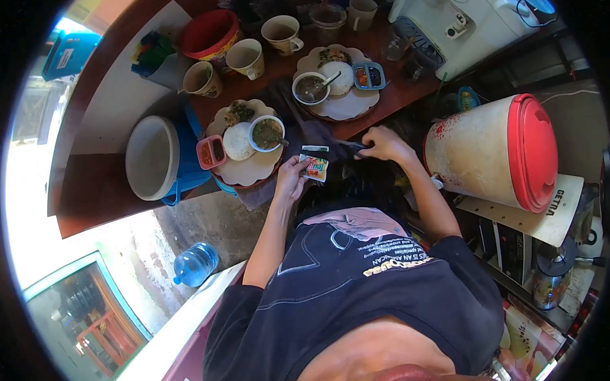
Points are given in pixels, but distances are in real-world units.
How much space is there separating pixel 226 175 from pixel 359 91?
436 millimetres

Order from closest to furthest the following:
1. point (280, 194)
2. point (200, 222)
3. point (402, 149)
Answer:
point (402, 149), point (280, 194), point (200, 222)

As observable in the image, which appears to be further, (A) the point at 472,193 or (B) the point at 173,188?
(B) the point at 173,188

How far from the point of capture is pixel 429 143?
0.49 metres

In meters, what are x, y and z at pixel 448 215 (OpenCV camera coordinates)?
(0.289, 0.050, 0.323)

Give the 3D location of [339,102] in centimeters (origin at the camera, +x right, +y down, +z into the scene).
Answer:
(9.1, -23.4, 48.9)

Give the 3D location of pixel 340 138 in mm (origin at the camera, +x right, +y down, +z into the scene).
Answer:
(92, -137, 503)

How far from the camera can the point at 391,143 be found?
0.36 meters

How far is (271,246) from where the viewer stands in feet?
1.32

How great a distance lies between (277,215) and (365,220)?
0.595ft

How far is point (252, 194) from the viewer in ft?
1.79

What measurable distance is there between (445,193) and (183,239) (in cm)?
188.7

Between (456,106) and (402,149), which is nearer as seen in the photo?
(402,149)

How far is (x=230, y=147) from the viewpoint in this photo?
19.22 inches

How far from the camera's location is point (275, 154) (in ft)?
1.68

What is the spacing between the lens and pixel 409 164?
0.35 m

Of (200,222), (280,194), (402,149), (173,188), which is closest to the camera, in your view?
(402,149)

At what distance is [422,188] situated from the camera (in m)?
0.34

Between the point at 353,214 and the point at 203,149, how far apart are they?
43.6 centimetres

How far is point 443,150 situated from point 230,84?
64.2cm

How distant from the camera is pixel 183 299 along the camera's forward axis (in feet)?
4.04

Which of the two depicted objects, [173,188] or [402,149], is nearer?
[402,149]

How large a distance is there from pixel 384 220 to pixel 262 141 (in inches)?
13.32
